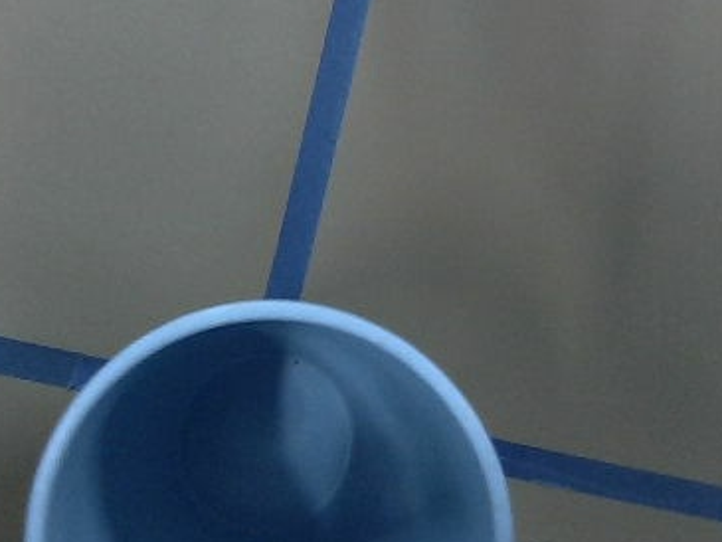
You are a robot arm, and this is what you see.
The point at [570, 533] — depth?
Around 10.9 inches
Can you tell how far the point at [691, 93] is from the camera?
Around 11.6 inches
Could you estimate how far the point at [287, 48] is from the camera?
Around 10.8 inches
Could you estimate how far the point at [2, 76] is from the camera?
Around 10.2 inches
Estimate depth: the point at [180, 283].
Around 10.3 inches
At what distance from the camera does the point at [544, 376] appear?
Around 11.0 inches
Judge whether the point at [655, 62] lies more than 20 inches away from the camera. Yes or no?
No
